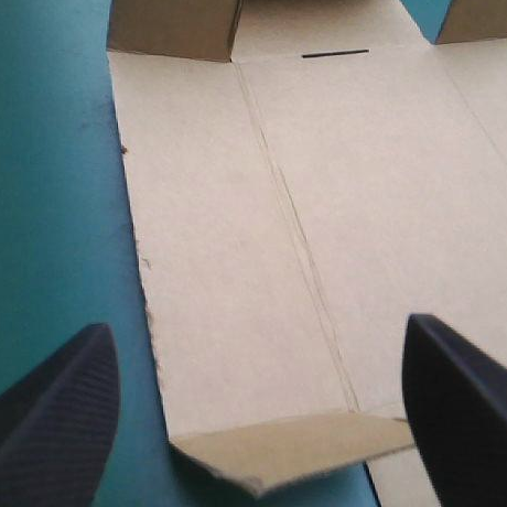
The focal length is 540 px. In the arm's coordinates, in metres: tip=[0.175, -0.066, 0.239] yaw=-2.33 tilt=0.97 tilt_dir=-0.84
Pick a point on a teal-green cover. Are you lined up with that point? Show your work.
Teal-green cover: at (22, 256)
Going straight down, the gripper lands at: (224, 473)
Error right in the image ≈ -0.118 m
Error up in the image ≈ 0.124 m
Image right, in the arm's axes = (cos(yaw), sin(yaw)) = (cos(-2.33), sin(-2.33)) = (-0.688, -0.725)
Image up, in the arm's axes = (-sin(yaw), cos(yaw)) = (0.725, -0.688)
Move = error right × image right + error up × image up = -0.118 × (-0.688, -0.725) + 0.124 × (0.725, -0.688) = (0.171, 0.000) m
Target = tip + move = (0.175, -0.066) + (0.171, 0.000) = (0.346, -0.066) m
Distance to move = √(0.171² + 0.000²) = 0.171 m
Lined up (within 0.02 m)? 0.171 ≥ 0.02, so no
